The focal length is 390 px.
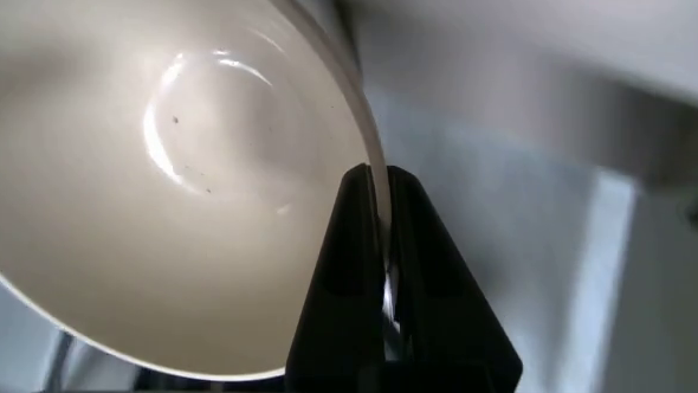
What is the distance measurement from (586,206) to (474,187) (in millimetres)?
159

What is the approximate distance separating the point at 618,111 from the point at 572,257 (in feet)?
0.750

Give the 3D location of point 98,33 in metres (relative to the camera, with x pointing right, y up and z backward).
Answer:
(-0.101, 0.066, -0.154)

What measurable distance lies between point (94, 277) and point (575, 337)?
0.649 metres

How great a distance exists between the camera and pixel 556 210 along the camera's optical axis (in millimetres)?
575

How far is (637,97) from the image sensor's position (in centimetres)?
45.0

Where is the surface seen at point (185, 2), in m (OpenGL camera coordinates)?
(-0.062, 0.073, -0.144)

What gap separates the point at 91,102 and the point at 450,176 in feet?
1.694

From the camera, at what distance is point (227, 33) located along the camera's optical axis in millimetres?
153

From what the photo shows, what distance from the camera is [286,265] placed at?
0.573 ft

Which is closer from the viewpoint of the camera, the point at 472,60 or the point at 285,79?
the point at 285,79

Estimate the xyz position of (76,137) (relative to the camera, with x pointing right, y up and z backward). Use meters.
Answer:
(-0.124, 0.027, -0.175)

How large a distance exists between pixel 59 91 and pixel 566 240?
24.45 inches

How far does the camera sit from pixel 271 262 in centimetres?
17.9

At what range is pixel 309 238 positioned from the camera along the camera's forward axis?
171mm

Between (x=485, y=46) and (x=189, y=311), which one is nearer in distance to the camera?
(x=189, y=311)

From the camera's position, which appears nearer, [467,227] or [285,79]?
[285,79]

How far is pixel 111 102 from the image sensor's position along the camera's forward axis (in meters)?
0.175

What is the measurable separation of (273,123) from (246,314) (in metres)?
0.085

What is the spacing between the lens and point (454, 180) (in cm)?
60.8

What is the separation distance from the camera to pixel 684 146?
0.439 metres
